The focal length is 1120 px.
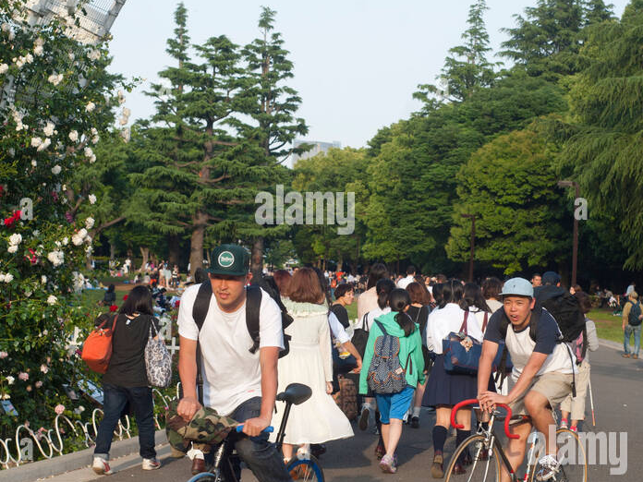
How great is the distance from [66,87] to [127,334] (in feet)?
9.17

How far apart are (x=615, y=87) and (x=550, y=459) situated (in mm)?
42407

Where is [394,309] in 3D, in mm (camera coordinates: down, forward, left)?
(686, 11122, -730)

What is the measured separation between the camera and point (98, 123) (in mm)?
11731

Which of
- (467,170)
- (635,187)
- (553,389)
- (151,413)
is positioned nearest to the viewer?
(553,389)

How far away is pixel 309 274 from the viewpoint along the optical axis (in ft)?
35.7

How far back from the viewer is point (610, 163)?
47.7 metres

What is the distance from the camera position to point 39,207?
445 inches

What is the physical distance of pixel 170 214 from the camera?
239ft

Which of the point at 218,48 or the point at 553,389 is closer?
the point at 553,389

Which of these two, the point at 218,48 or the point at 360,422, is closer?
the point at 360,422

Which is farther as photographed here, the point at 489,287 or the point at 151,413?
the point at 489,287

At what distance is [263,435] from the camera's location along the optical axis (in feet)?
19.5

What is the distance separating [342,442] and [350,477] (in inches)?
99.1

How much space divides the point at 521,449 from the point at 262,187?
66299 millimetres

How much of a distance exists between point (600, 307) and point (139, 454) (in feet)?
173

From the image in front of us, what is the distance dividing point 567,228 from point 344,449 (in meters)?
57.2

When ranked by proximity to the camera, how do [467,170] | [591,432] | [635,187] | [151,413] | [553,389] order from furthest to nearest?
[467,170] → [635,187] → [591,432] → [151,413] → [553,389]

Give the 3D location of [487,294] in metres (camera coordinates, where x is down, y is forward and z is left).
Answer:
(0.65, 13.61, -2.02)

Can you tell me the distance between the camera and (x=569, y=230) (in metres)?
67.1

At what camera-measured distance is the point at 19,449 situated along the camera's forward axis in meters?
10.1

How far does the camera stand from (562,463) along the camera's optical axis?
7.90 m

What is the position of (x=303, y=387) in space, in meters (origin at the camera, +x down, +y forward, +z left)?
(0.77, 5.85, 0.09)
